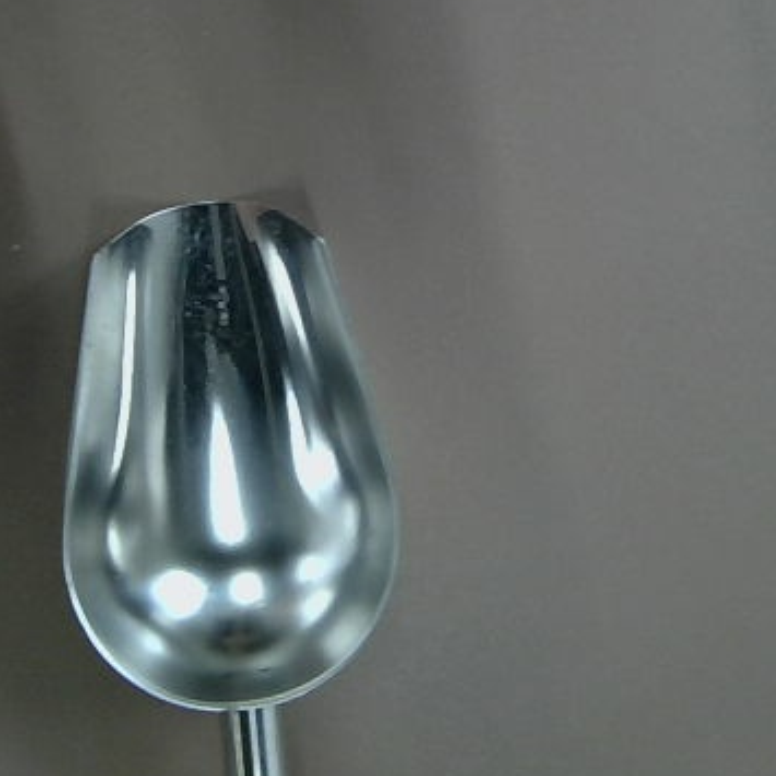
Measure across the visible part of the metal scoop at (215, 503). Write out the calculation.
True span: about 9.6 cm
Edges: (66, 503), (394, 503)
Span in pixels = 394 - 66 = 328 px
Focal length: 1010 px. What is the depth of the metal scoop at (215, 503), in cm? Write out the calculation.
Depth = focal length * true span / span in pixels = 1010 * 9.6 / 328 = 29.6 cm
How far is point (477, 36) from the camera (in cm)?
32.0
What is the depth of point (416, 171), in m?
0.324
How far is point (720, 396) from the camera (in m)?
0.342
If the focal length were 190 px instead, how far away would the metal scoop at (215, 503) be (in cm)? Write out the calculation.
Depth = focal length * true span / span in pixels = 190 * 9.6 / 328 = 5.6 cm
